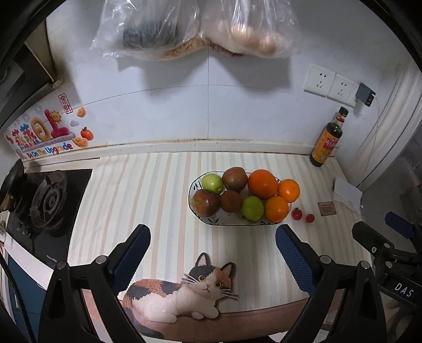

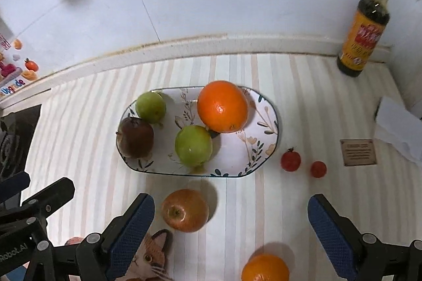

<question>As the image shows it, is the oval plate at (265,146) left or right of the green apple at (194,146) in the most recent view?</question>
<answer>right</answer>
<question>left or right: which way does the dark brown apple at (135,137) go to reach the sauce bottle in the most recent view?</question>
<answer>right</answer>
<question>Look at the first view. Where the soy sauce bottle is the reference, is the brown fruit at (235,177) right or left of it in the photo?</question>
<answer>left</answer>
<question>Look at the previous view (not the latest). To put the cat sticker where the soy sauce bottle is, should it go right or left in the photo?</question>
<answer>right</answer>
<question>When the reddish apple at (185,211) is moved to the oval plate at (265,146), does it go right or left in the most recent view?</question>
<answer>right</answer>
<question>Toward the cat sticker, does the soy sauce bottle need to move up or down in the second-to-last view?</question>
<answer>down</answer>
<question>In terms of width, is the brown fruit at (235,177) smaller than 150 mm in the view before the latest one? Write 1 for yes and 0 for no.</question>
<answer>1</answer>
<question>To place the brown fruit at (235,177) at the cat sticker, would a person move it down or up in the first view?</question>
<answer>down</answer>
